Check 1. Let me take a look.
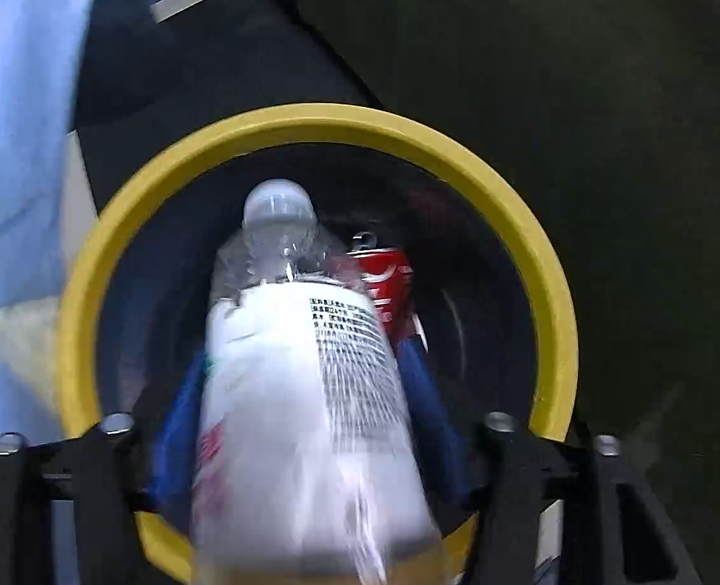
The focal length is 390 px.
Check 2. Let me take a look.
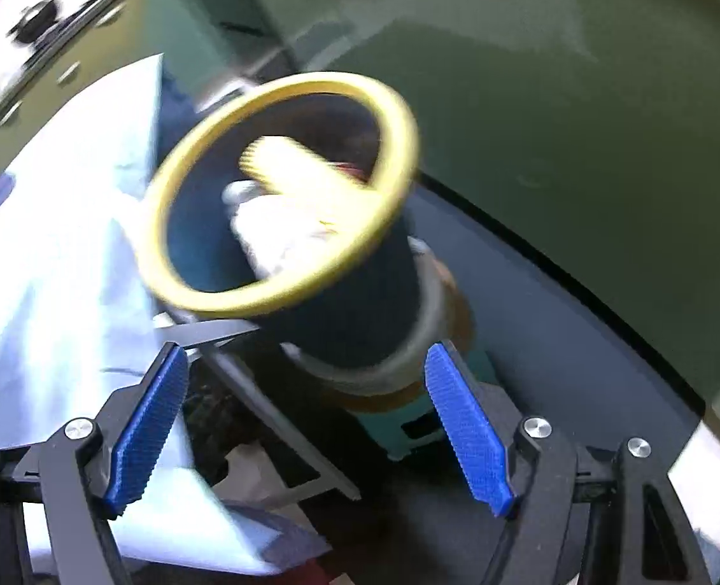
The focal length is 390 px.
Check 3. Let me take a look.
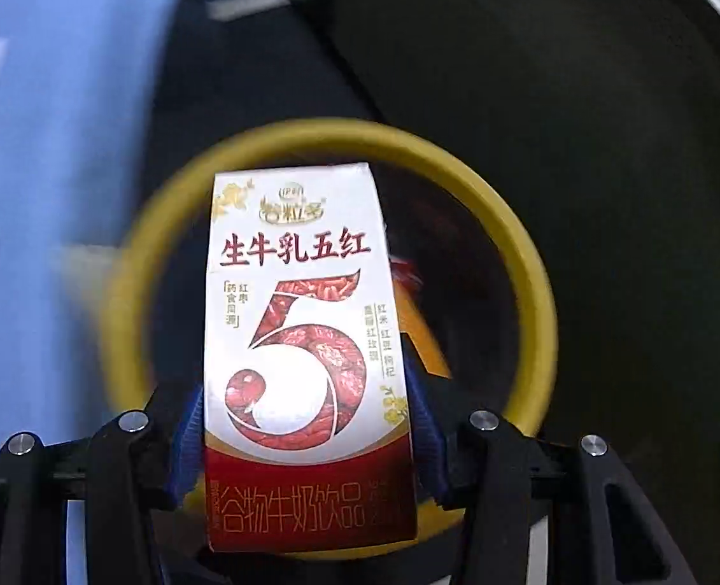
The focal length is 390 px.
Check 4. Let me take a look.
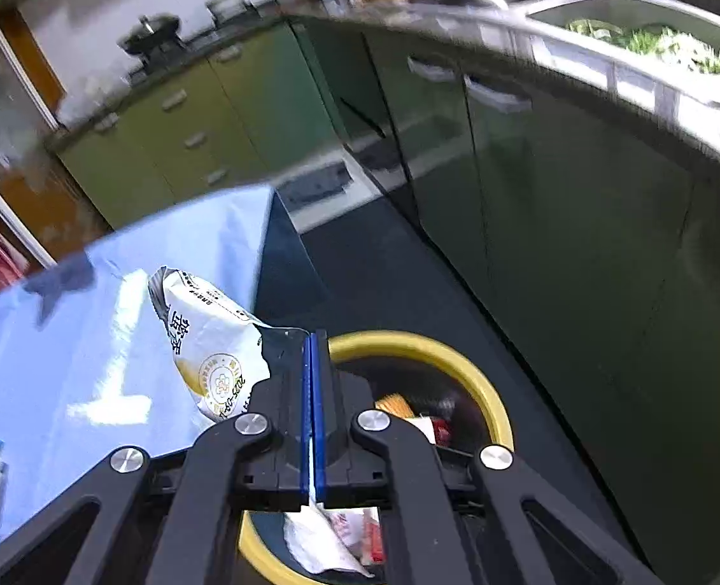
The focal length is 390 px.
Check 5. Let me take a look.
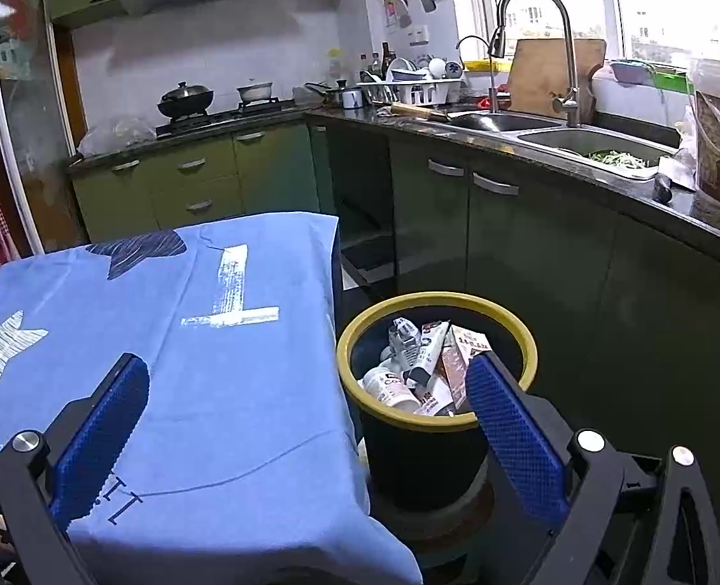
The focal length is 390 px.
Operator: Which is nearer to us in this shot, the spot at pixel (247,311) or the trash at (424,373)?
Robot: trash at (424,373)
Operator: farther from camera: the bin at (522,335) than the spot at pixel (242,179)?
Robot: No
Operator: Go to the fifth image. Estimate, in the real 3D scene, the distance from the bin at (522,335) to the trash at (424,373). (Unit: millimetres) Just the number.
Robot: 129
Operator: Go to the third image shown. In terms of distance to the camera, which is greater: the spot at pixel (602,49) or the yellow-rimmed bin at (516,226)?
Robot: spot at pixel (602,49)
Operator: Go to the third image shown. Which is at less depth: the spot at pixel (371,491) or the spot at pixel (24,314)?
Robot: spot at pixel (371,491)
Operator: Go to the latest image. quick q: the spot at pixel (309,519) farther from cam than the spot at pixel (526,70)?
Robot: No
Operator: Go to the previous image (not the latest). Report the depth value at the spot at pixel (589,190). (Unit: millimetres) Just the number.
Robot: 381
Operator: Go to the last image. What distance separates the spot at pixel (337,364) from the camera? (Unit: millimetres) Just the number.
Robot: 423
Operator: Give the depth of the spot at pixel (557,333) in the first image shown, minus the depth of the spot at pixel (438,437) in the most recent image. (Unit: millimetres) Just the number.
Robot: -210
